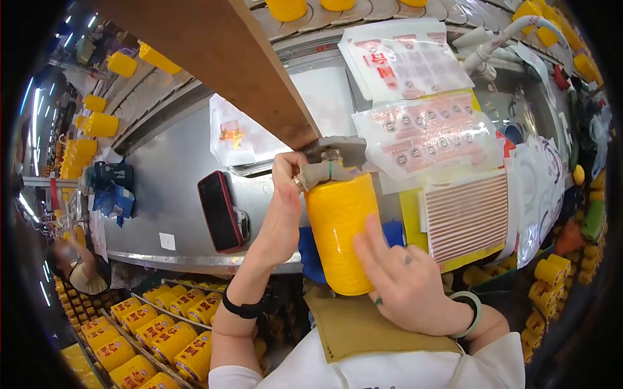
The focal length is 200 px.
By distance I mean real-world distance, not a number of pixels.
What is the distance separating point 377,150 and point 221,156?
31.3 centimetres

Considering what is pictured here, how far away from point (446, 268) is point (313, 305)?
0.258 m

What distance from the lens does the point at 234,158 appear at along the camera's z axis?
38.2 centimetres

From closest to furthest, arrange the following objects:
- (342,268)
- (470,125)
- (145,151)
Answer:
(342,268), (470,125), (145,151)

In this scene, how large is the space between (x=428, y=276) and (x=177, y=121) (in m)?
0.671

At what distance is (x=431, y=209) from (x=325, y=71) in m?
0.335

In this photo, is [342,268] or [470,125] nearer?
[342,268]

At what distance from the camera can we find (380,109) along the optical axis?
328 millimetres

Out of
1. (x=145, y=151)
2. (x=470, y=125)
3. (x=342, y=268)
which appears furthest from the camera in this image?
(x=145, y=151)

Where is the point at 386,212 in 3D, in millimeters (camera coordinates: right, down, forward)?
(122, 44, 342)

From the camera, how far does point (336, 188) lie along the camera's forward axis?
0.218 meters

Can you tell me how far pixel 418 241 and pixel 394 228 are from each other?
5.3cm

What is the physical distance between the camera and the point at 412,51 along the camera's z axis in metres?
0.325

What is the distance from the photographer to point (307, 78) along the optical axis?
1.194ft

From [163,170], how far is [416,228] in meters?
0.664

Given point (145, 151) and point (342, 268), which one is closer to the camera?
point (342, 268)

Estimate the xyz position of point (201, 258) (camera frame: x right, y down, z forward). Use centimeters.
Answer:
(-29.3, 17.8, 41.9)

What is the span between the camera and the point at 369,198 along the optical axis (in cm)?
22.3

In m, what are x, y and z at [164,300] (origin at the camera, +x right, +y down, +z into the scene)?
(-0.604, 0.444, 0.512)

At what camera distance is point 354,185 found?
0.217 meters

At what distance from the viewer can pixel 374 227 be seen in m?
0.213

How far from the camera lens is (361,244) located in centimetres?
21.1
